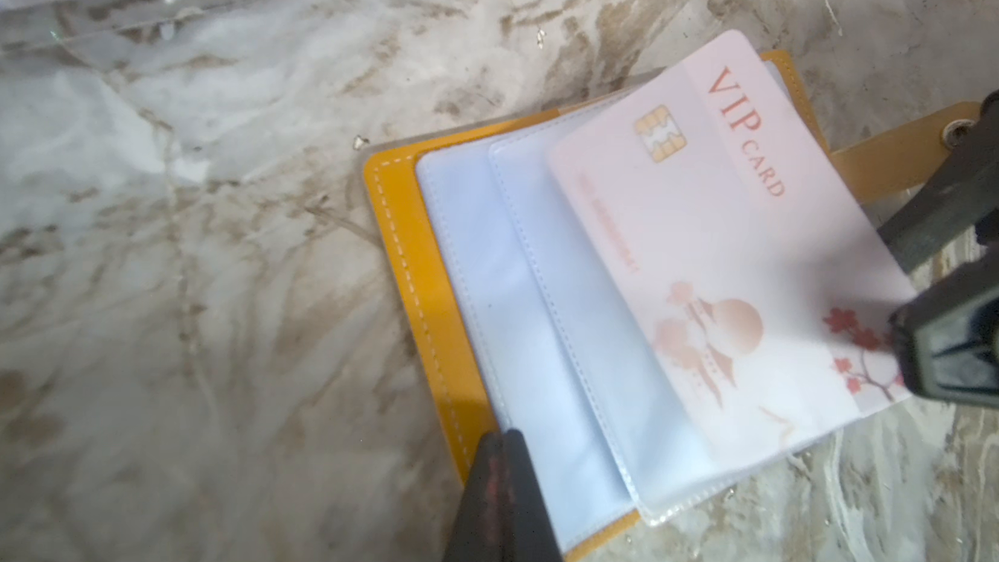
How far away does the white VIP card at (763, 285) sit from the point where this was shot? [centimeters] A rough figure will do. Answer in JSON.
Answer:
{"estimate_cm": 9}
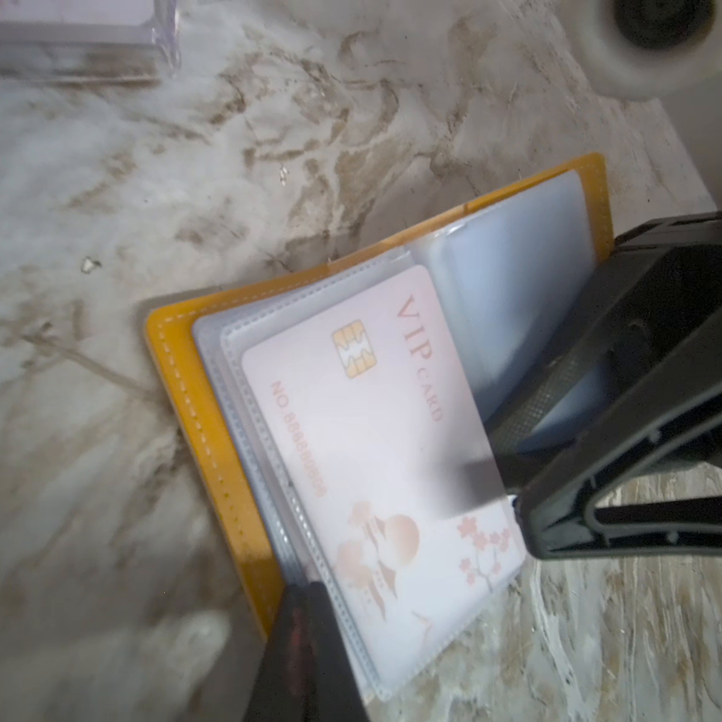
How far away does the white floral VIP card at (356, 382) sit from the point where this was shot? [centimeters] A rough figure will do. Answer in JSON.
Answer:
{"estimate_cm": 10}
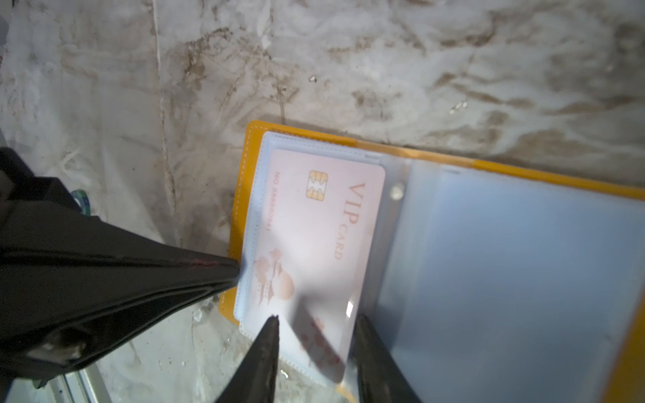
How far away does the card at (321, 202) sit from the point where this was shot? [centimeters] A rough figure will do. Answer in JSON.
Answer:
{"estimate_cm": 10}
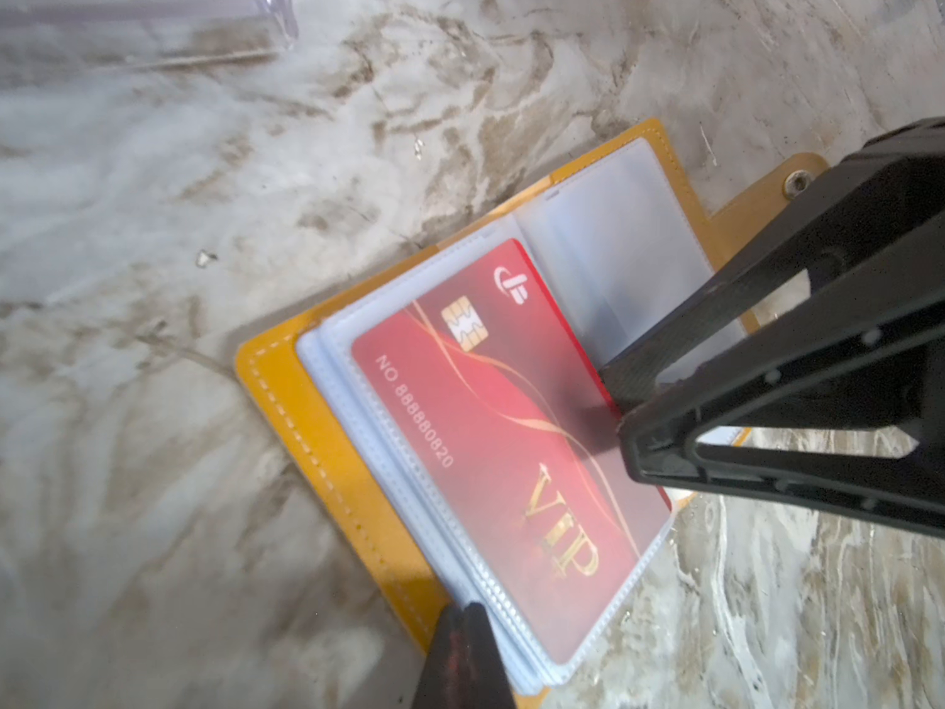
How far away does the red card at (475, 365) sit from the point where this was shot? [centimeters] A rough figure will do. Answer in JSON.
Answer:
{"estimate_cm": 10}
